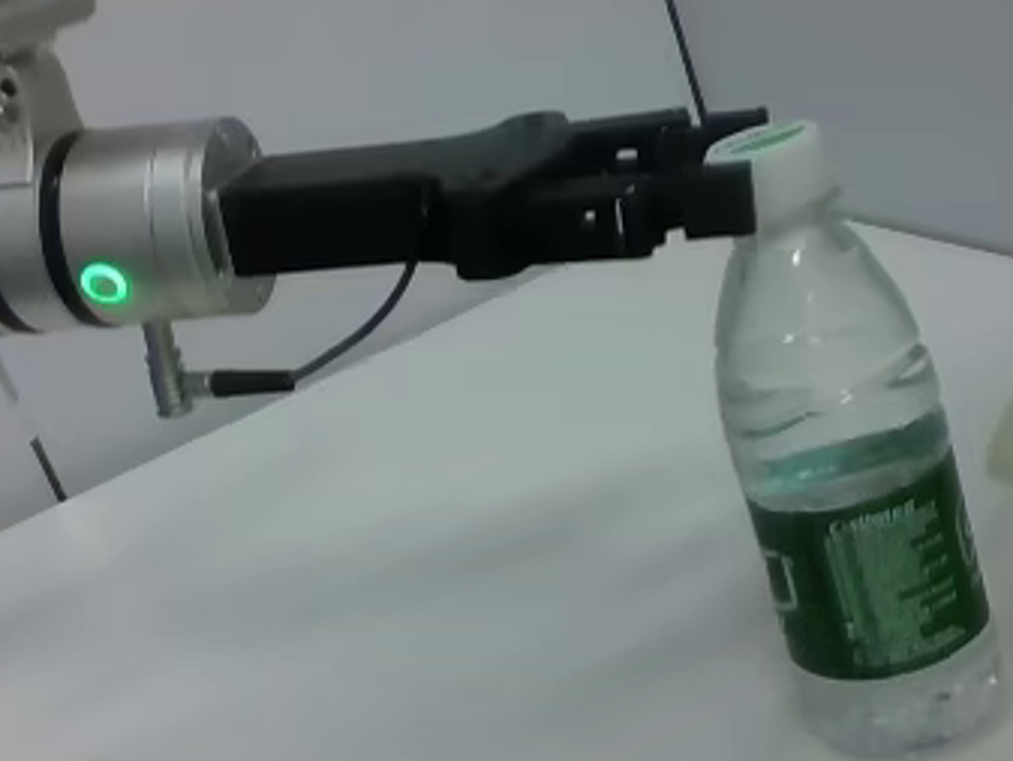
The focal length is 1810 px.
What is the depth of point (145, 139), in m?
0.513
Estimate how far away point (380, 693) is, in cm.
64.7
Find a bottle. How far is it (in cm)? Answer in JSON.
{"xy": [858, 482], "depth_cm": 49.2}
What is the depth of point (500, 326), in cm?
95.4
